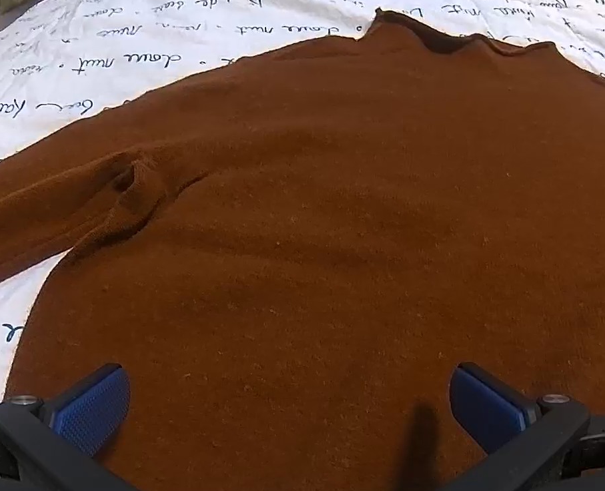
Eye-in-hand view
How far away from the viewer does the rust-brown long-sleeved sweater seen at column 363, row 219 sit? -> That's 24.0 cm.
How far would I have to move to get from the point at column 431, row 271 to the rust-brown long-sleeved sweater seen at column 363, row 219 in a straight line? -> About 4.4 cm.
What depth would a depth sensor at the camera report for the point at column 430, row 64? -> That's 36.4 cm.
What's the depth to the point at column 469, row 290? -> The depth is 20.5 cm.
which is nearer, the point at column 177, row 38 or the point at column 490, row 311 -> Closer: the point at column 490, row 311
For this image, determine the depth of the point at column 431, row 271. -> That's 21.5 cm.
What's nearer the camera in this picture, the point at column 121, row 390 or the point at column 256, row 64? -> That's the point at column 121, row 390.
